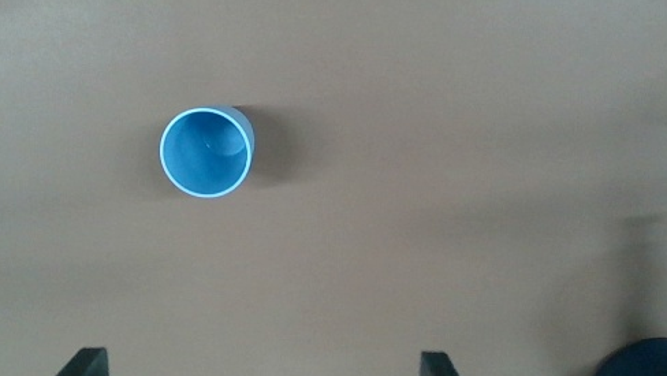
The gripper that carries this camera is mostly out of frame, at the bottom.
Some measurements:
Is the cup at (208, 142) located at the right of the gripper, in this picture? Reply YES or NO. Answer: NO
